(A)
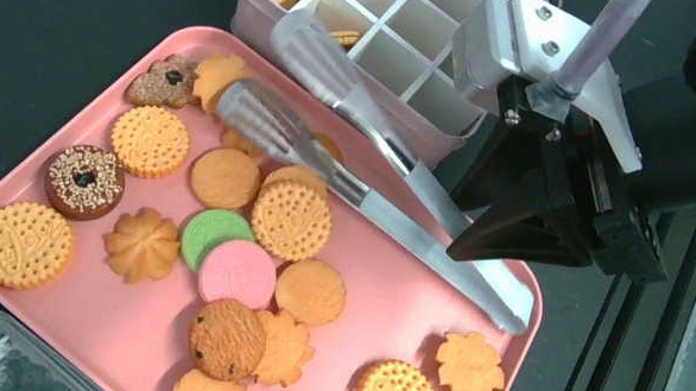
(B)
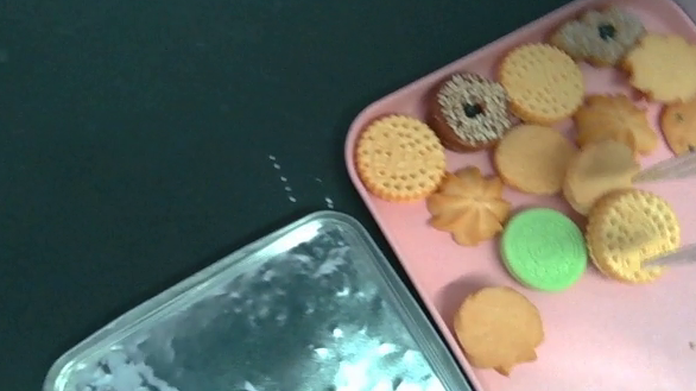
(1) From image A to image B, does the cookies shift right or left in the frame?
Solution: right
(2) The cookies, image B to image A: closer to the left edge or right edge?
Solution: left edge
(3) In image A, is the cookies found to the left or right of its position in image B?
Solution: left
